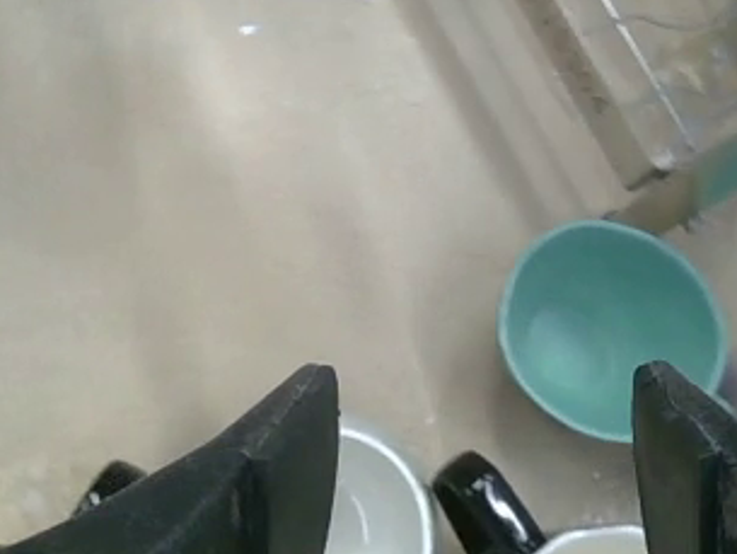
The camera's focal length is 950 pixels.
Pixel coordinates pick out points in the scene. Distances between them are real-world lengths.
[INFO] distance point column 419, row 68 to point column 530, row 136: 6.1 centimetres
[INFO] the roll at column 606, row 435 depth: not visible
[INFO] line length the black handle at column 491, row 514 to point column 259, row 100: 21.9 centimetres
